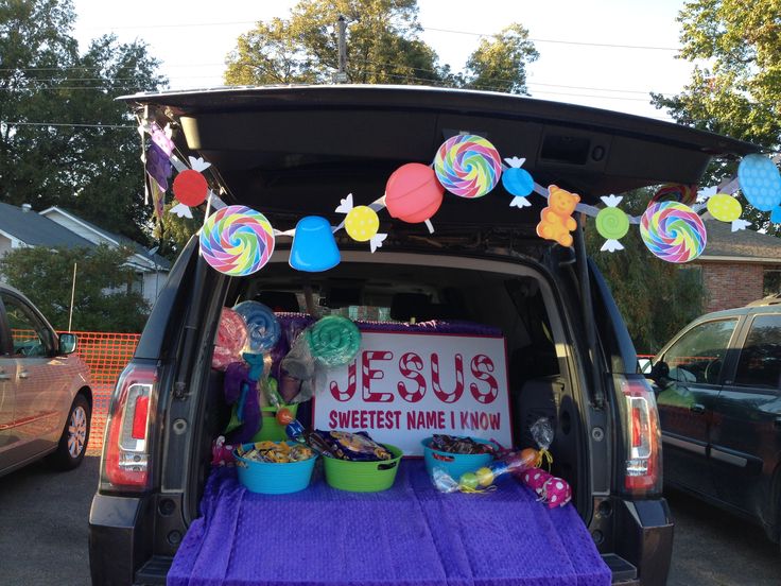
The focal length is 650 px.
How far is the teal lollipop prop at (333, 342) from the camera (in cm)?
324.2
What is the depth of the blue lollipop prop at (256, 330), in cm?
343.8
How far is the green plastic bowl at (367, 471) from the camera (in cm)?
270.7
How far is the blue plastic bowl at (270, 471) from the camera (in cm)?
261.7
